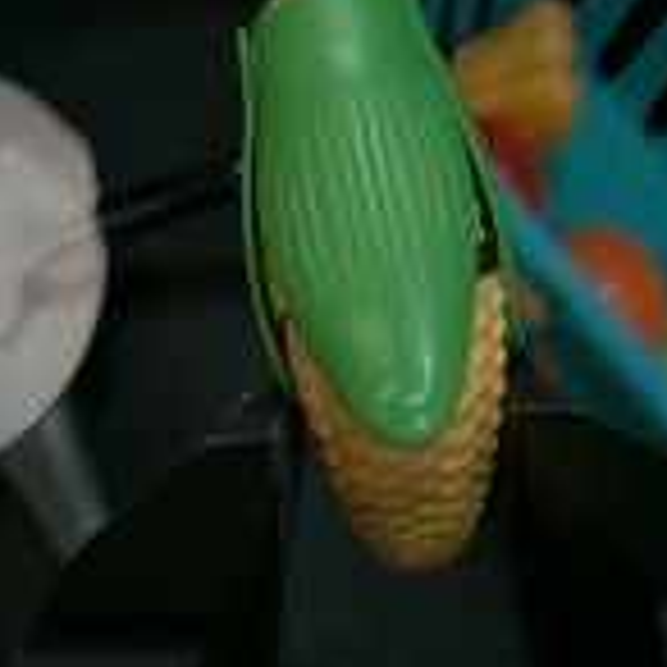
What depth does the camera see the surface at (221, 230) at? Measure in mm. 318 mm
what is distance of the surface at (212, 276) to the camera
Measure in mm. 315 mm
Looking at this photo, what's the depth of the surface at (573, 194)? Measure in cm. 33.5 cm
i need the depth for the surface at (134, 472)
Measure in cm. 29.5 cm
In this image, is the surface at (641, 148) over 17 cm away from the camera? Yes
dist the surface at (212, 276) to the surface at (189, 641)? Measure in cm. 24.9 cm
